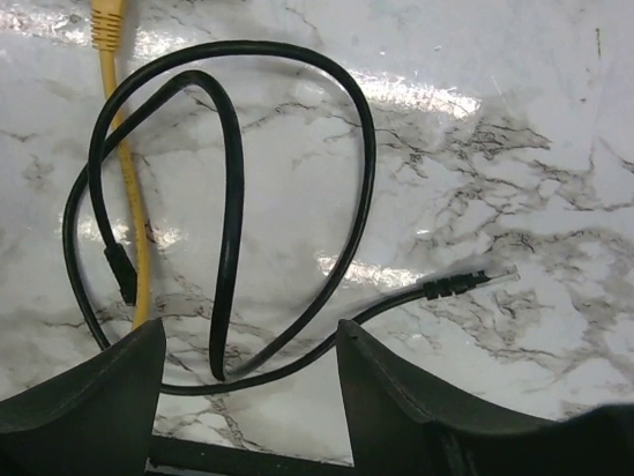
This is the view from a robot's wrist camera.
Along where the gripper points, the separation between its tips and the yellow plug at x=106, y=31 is 12cm.
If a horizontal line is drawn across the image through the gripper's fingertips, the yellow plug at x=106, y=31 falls above it.
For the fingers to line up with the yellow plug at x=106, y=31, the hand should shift 6cm to the left.
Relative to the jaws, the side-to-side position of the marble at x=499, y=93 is 12cm to the right.
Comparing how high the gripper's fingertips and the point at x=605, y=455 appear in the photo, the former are higher.
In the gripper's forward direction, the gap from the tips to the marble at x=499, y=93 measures 12cm.
